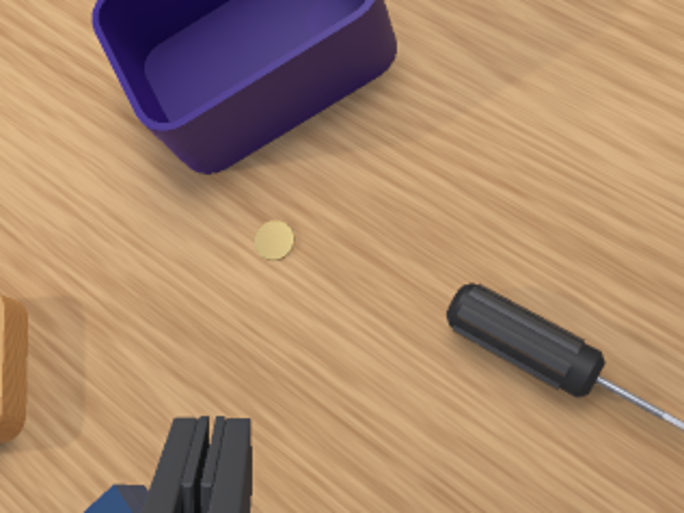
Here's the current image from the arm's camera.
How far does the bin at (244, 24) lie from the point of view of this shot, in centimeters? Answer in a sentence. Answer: In camera coordinates, the bin at (244, 24) has a depth of 42.3 centimeters.
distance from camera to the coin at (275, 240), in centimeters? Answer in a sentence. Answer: From the viewpoint of this photo, the coin at (275, 240) is 39.4 centimeters away.
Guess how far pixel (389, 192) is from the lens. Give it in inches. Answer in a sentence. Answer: Relative to the camera, pixel (389, 192) sits at a depth of 15.4 inches.
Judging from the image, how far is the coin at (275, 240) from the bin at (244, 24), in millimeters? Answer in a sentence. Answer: The Euclidean distance from the coin at (275, 240) to the bin at (244, 24) measures 111 millimeters.
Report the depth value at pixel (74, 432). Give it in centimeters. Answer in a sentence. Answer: Pixel (74, 432) appears at a camera distance of 39.2 centimeters.
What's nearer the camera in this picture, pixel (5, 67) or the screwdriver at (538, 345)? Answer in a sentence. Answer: The nearer to the camera, of pixel (5, 67) and the screwdriver at (538, 345), is the screwdriver at (538, 345).
